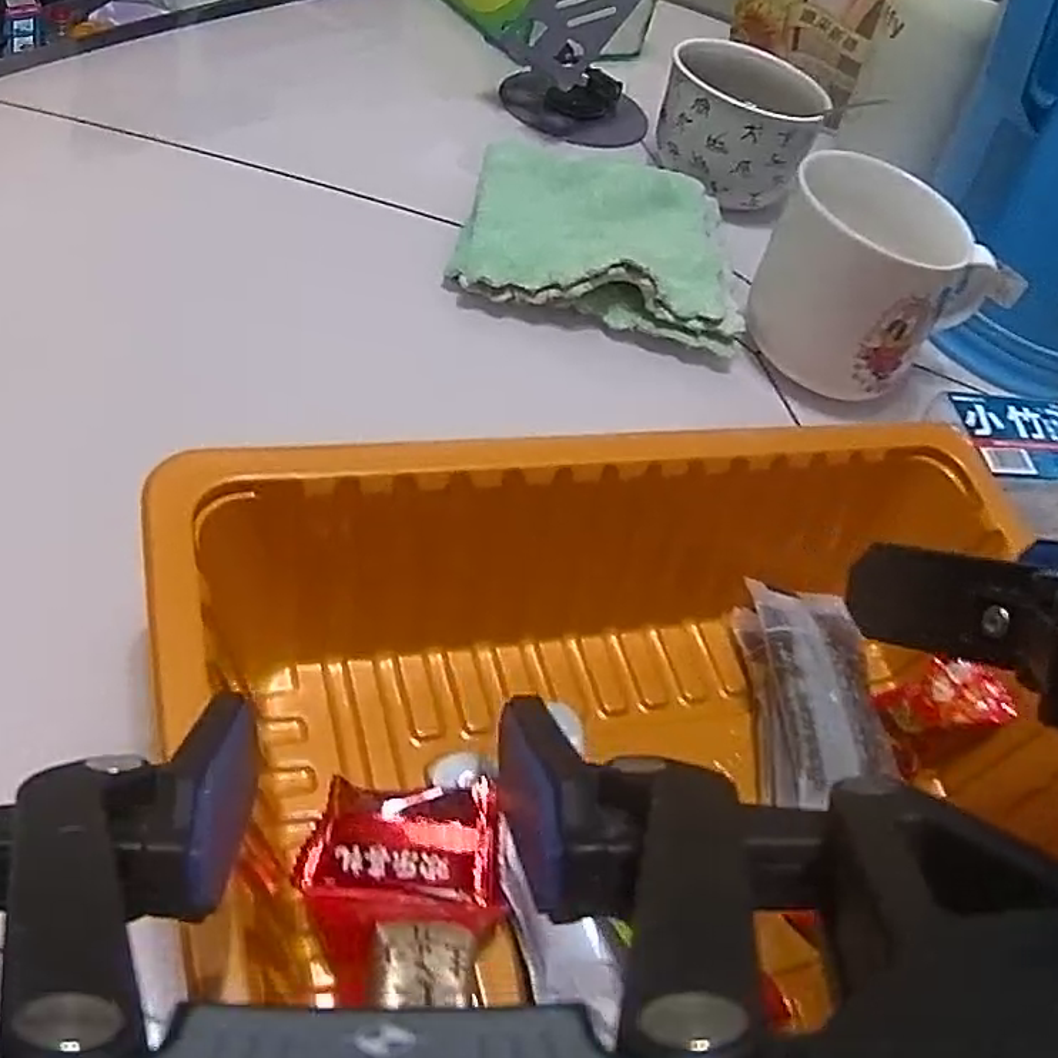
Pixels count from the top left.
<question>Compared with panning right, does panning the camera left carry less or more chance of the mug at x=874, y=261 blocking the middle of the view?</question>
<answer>Less</answer>
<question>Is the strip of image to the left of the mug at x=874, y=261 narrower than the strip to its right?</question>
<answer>No</answer>
